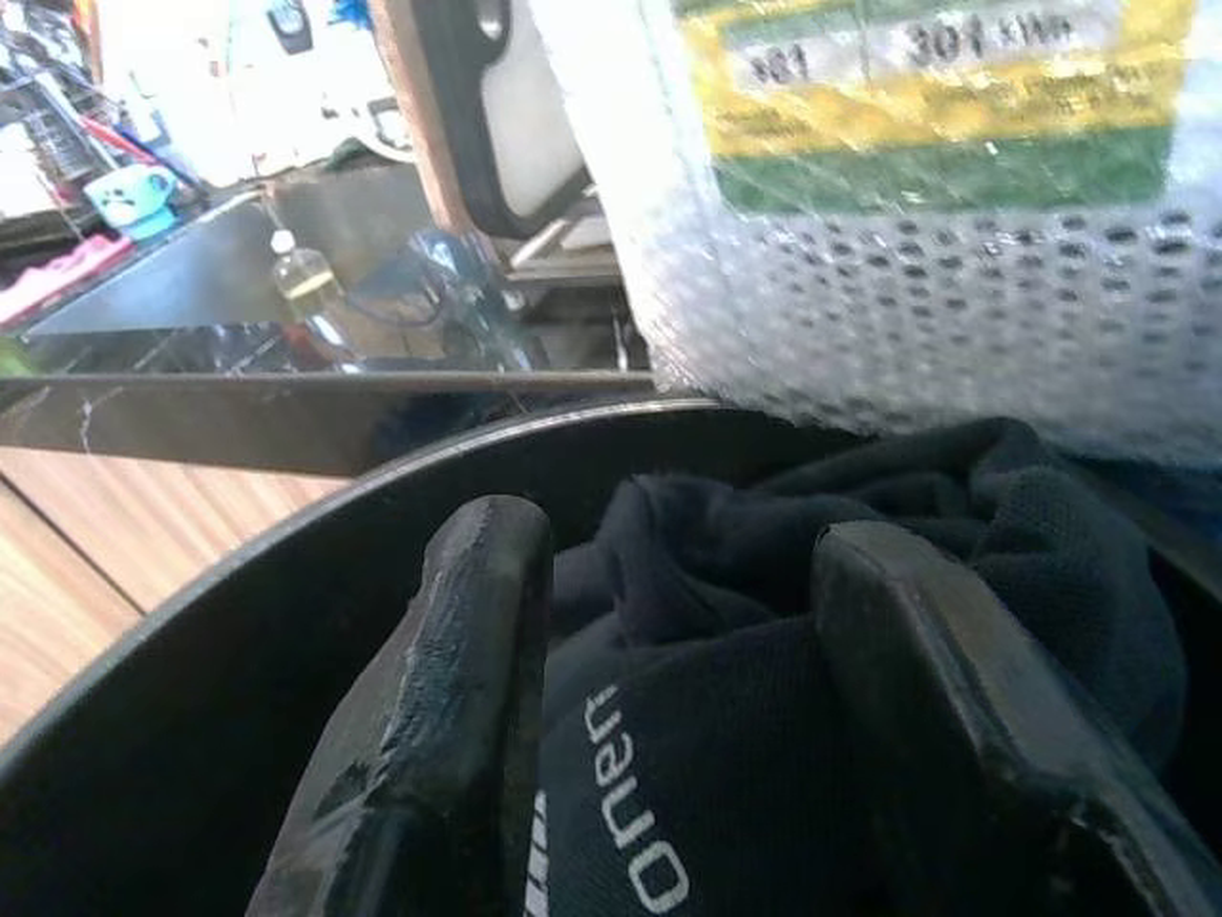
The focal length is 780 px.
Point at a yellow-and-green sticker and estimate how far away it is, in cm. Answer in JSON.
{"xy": [850, 106], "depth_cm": 14.8}
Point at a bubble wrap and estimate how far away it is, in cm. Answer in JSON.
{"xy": [898, 319], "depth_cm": 18.0}
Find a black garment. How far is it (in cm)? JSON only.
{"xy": [701, 793], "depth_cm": 10.2}
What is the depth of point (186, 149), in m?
0.917
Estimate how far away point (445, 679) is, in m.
0.064
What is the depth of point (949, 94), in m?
0.138
